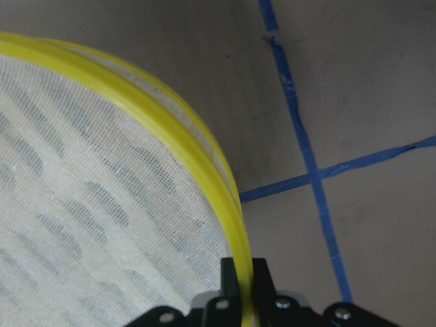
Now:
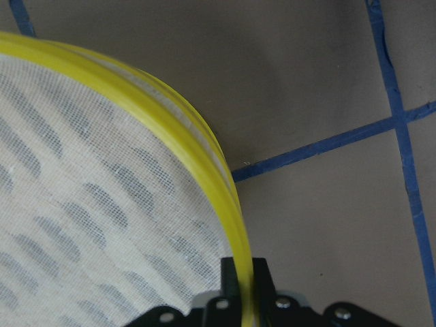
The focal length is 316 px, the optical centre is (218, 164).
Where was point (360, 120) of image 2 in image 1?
[280, 176]
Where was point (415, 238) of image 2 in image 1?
[334, 276]
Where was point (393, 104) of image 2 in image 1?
[308, 163]
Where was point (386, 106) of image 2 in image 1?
[302, 165]
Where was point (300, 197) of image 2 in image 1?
hidden
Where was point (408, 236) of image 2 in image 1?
[327, 274]
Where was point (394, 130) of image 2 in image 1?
[310, 185]
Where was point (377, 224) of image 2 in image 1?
[299, 263]
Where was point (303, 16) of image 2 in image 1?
[229, 92]
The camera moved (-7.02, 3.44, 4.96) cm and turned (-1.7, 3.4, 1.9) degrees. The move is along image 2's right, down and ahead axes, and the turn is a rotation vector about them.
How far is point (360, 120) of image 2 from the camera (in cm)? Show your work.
Same point in image 1: (280, 176)
Lens distortion: small
With the camera's turn undone = (280, 176) rotated by (1.7, -3.4, -1.9) degrees = (261, 165)
Shift in x = 261 - 360 = -99 px
Pixels from centre = 261 - 218 = 43 px
Depth = (focal length * move right - pixels from centre * move ahead) / shift = (316 * (-7.02) - 43 * 4.96) / (-99) = (-2218.32 - 213.28) / (-99) = -2431.6 / (-99) = 24.6 cm
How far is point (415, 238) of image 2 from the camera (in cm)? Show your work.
Same point in image 1: (334, 276)
Lens distortion: small
With the camera's turn undone = (334, 276) rotated by (1.7, -3.4, -1.9) degrees = (316, 260)
Shift in x = 316 - 415 = -99 px
Pixels from centre = 316 - 218 = 98 px
Depth = (focal length * move right - pixels from centre * move ahead) / shift = (316 * (-7.02) - 98 * 4.96) / (-99) = (-2218.32 - 486.08) / (-99) = -2704.4 / (-99) = 27.3 cm
